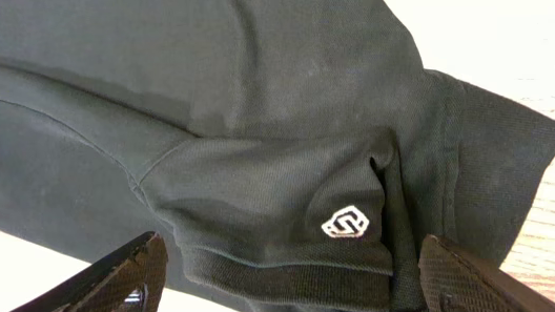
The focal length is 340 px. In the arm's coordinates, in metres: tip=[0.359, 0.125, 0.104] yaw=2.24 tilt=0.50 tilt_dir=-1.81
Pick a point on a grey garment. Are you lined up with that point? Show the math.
Grey garment: at (235, 37)
Going straight down, the gripper lands at: (346, 188)
Offset right in the picture ≈ -0.079 m
Offset up in the picture ≈ 0.089 m
Picture right, in the arm's axes = (cos(yaw), sin(yaw)) = (cos(2.24), sin(2.24)) = (-0.620, 0.784)
Picture up, in the arm's axes = (-sin(yaw), cos(yaw)) = (-0.784, -0.620)
Move = offset right × picture right + offset up × picture up = -0.079 × (-0.620, 0.784) + 0.089 × (-0.784, -0.620) = (-0.021, -0.117) m
Target = tip + move = (0.359, 0.125) + (-0.021, -0.117) = (0.338, 0.008) m
Length of the move = √((-0.021)² + (-0.117)²) = 0.119 m
Lined up (within 0.02 m)? 0.119 ≥ 0.02, so no
